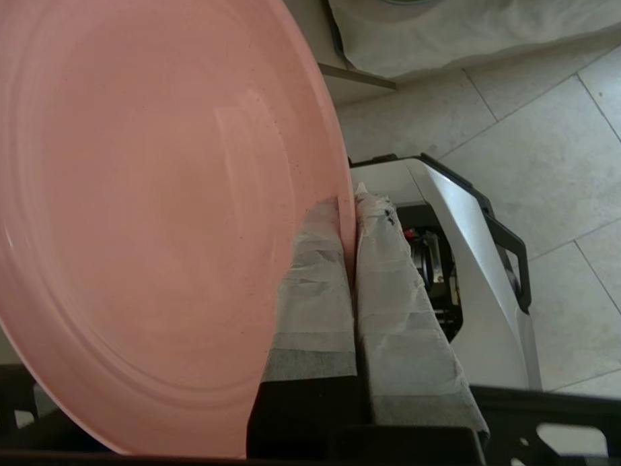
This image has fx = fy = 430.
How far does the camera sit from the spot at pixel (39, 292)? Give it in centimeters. 20.8 centimeters.
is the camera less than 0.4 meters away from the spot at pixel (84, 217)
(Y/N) Y
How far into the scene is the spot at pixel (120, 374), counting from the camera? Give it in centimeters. Roughly 20.8 centimeters from the viewpoint.
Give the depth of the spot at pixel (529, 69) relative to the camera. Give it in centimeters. Approximately 97.7 centimeters.
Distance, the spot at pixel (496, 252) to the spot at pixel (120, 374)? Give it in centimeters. Estimated: 81.0 centimeters.
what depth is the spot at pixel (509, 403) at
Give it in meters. Roughly 0.259 meters from the viewpoint.
